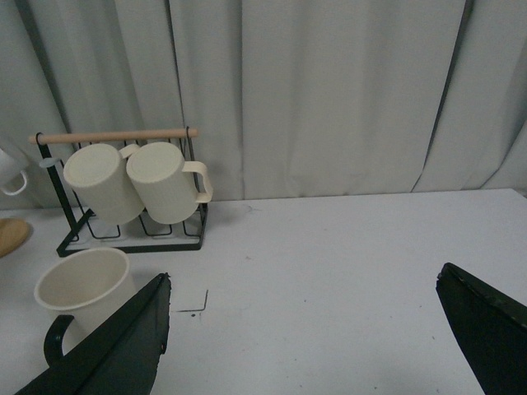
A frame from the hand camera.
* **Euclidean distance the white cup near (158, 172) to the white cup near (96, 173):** 80 mm
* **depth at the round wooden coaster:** 556 mm
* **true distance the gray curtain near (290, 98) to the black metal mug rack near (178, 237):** 287 mm
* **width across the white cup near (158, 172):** 94 mm
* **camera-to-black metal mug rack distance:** 535 mm
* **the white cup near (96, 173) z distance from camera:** 421 mm
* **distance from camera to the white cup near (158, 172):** 420 mm
